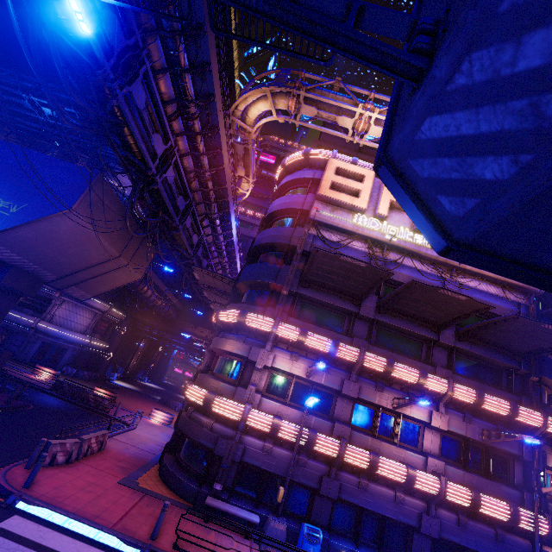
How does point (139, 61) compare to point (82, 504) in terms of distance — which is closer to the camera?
point (82, 504)

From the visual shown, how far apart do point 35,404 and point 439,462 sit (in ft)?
84.6

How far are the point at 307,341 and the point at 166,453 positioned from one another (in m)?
10.7

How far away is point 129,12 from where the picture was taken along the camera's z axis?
10.2 meters

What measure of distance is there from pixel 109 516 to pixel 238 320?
9382mm

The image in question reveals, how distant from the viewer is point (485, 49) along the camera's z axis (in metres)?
1.62

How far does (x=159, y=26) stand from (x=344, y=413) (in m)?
20.4

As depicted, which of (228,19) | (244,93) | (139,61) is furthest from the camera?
(244,93)

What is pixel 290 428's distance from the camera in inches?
536

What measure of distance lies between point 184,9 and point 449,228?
15.3 m

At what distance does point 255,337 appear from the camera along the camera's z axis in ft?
52.7

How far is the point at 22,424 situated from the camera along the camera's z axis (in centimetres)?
1529

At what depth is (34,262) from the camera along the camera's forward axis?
1684 cm

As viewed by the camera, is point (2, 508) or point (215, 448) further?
point (215, 448)

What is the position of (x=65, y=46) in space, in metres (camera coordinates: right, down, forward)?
(-36.60, -40.05, 48.09)

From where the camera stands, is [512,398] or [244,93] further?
[244,93]

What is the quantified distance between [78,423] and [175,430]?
7.34m

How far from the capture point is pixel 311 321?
17312mm

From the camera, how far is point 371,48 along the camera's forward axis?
84.2 inches

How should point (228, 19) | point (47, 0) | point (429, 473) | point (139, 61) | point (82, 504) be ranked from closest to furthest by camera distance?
point (228, 19) → point (47, 0) → point (82, 504) → point (139, 61) → point (429, 473)

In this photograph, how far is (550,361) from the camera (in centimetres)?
1689

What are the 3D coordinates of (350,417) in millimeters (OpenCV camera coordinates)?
(4124, 7796, 15258)

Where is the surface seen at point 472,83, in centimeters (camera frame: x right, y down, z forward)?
(124, -122, 175)
